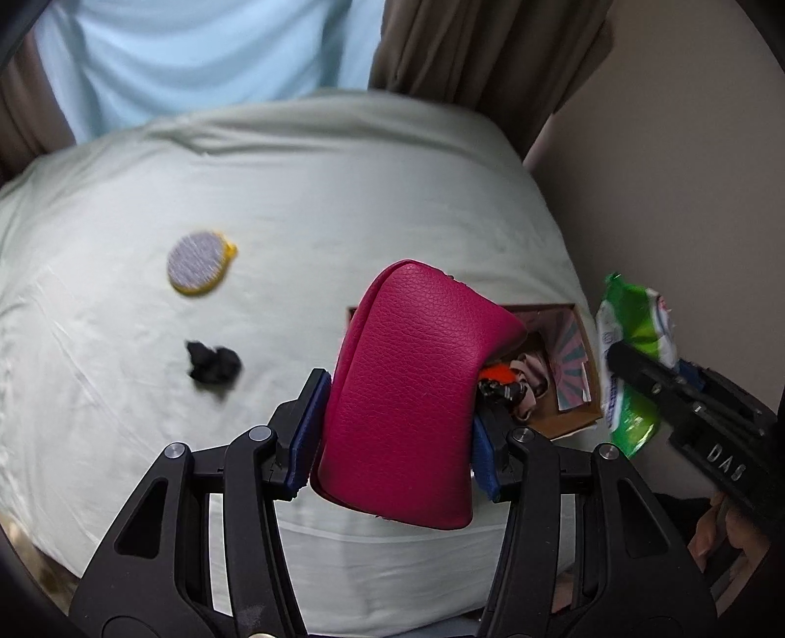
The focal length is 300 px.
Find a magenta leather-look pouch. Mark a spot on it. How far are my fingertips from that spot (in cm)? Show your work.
Where the fingertips would meet: at (392, 386), depth ~ 13.1 cm
Magenta leather-look pouch: at (411, 391), depth ~ 9.2 cm
Ahead = object depth - fingertip depth = 9.2 - 13.1 = -3.9 cm
Right of the fingertips ~ 0.6 cm
Down from the fingertips ~ -0.9 cm
Distance = sqrt(ahead**2 + right**2 + down**2) = sqrt((-3.9)**2 + 0.6**2 + (-0.9)**2) = 4.0 cm
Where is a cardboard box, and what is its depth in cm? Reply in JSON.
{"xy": [574, 418], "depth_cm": 32.1}
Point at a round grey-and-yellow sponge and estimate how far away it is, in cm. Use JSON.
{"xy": [197, 261], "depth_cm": 37.2}
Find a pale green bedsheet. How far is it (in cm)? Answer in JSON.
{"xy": [344, 197], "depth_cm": 48.6}
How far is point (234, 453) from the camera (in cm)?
6.5
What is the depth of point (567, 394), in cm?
35.1
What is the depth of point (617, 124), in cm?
46.7
